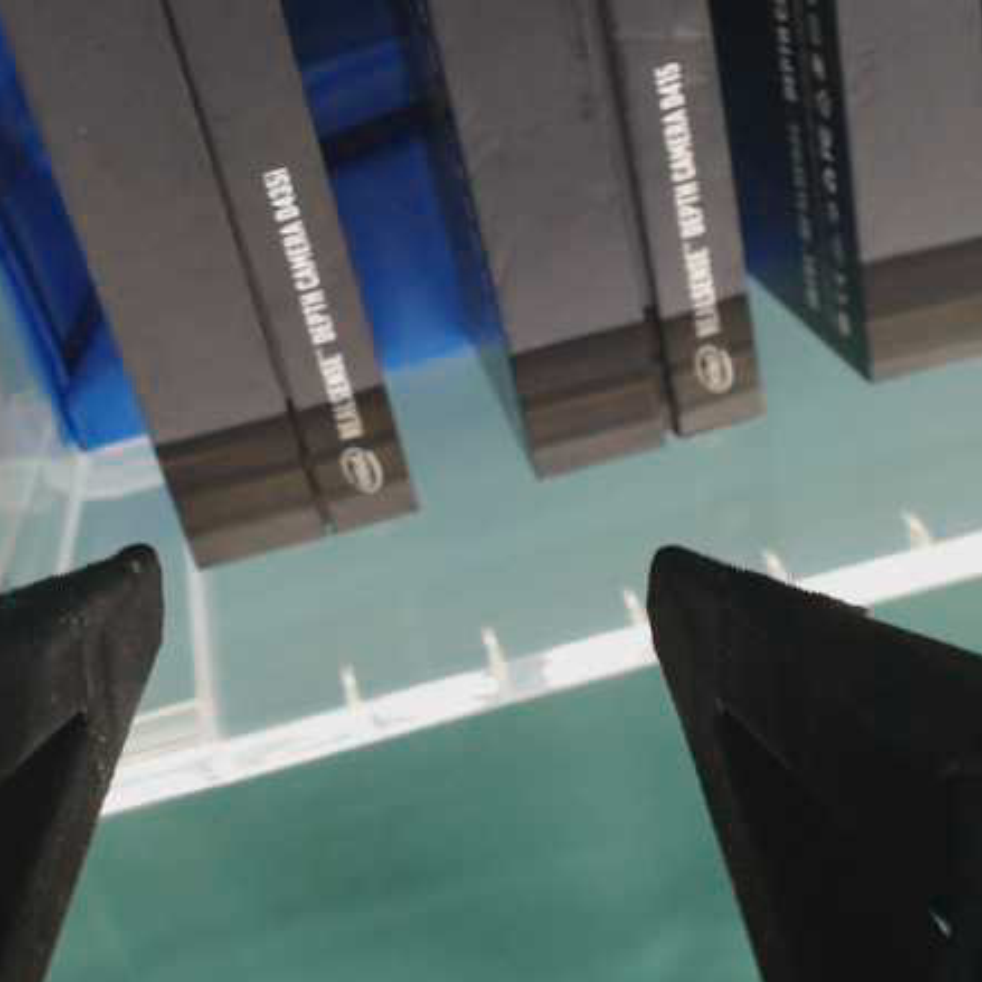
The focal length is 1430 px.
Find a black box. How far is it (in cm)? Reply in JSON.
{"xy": [681, 150], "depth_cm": 29.5}
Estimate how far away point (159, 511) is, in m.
0.368
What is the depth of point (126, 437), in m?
0.387
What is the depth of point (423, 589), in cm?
31.5
